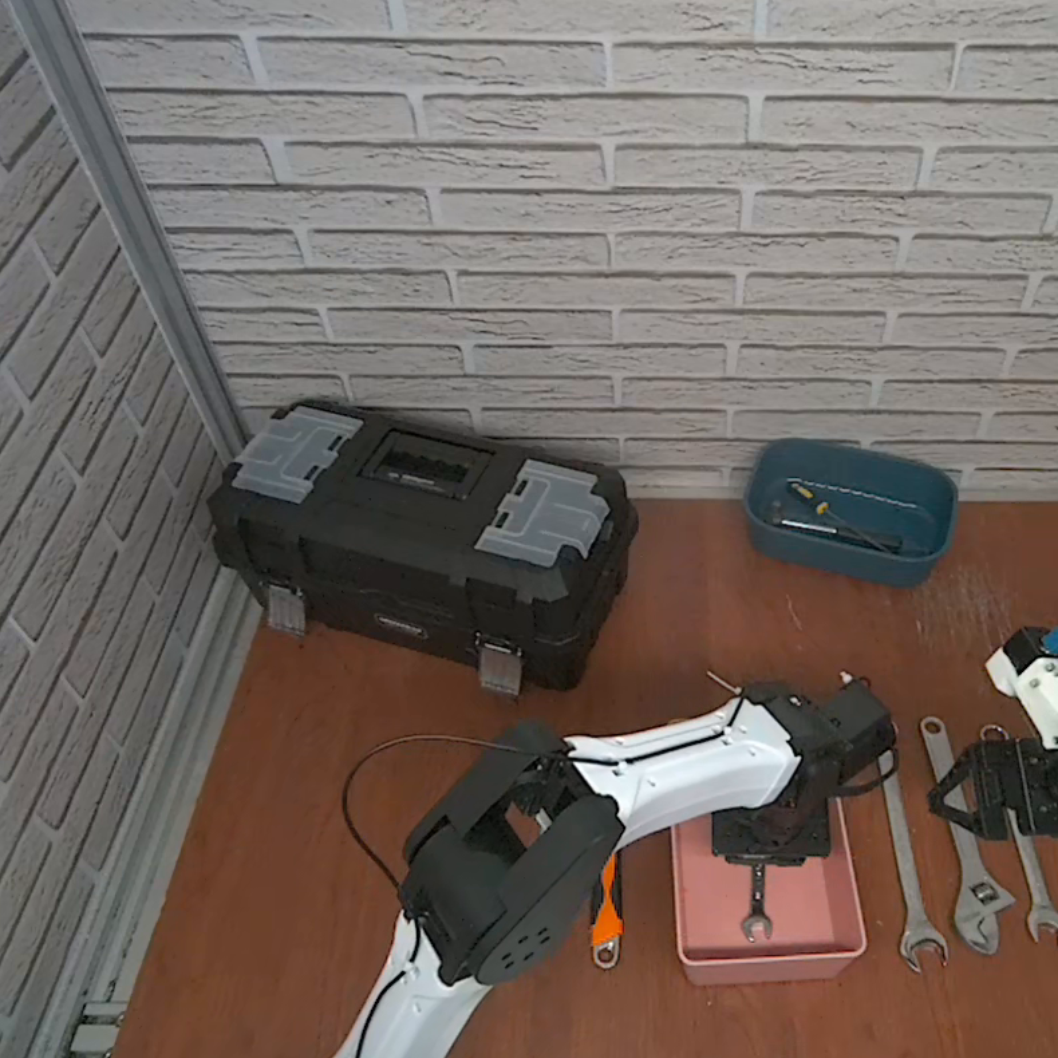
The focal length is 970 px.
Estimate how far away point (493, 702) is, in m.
1.03
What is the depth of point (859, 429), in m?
1.19
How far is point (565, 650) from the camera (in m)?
0.96
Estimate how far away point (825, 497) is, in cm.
121.7
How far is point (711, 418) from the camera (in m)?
1.19
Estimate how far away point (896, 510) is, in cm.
121.2
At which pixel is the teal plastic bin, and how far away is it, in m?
(865, 510), 1.214 m
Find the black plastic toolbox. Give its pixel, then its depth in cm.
(552, 543), 93.8 cm
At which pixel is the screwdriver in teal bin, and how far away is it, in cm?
(825, 508), 120.3 cm
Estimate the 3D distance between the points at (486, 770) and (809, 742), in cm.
23.4
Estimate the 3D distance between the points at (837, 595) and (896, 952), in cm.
41.5
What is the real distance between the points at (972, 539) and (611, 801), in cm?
78.4
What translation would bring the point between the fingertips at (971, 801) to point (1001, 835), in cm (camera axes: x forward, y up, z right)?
-9.2, -0.3, -0.9
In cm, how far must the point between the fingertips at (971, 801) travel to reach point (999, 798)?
9.6
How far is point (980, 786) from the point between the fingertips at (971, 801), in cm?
9.7
